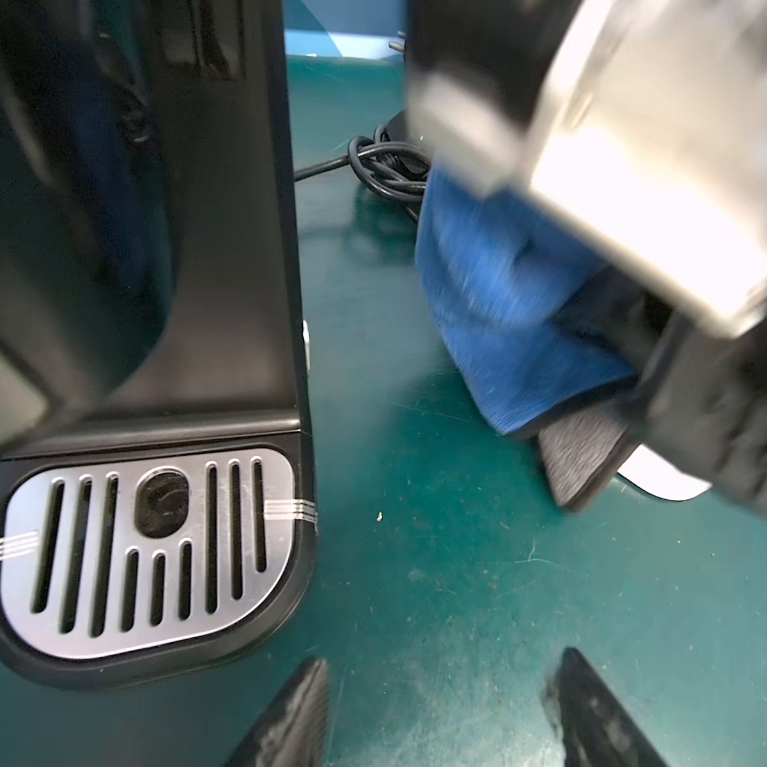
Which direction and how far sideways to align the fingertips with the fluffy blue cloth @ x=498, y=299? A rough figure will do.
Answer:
2 centimetres right
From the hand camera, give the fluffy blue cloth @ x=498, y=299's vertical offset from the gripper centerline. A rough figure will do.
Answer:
5 centimetres up
